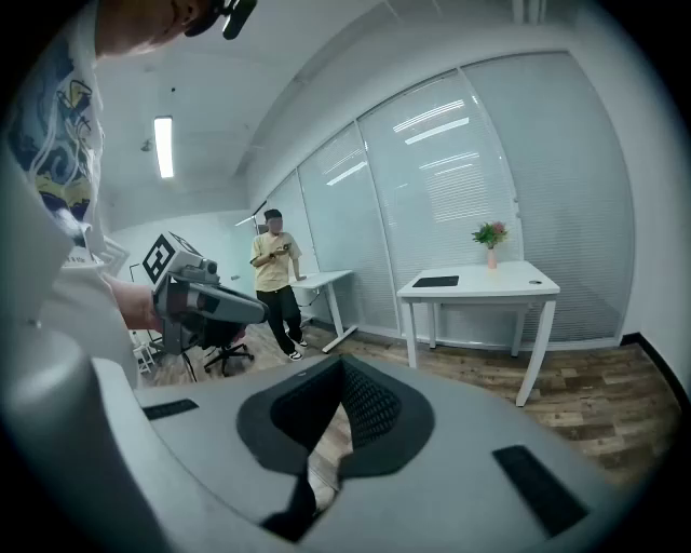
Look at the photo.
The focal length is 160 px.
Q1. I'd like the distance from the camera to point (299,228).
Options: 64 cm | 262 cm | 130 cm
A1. 262 cm

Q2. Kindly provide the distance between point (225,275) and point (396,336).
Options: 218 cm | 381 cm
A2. 381 cm

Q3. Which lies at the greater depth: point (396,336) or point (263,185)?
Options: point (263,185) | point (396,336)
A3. point (263,185)

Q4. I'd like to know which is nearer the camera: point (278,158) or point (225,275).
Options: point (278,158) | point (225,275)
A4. point (278,158)

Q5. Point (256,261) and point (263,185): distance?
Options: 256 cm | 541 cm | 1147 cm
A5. 256 cm

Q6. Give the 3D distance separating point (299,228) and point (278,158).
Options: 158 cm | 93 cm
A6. 158 cm

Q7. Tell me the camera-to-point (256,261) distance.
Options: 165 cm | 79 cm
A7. 165 cm

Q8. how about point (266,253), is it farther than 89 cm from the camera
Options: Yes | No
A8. Yes

